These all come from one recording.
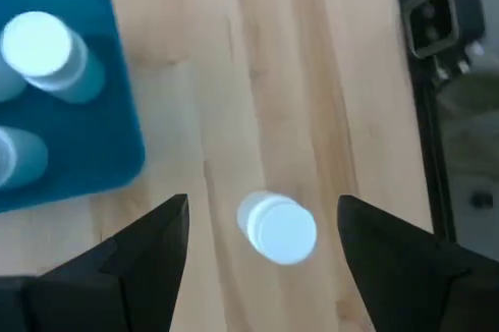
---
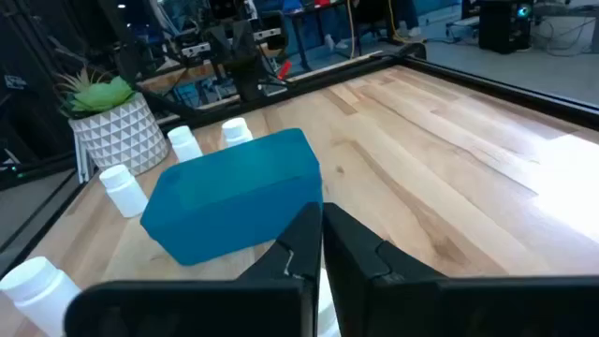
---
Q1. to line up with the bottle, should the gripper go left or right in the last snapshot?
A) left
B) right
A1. A)

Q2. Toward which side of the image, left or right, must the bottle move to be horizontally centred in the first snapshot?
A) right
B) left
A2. A)

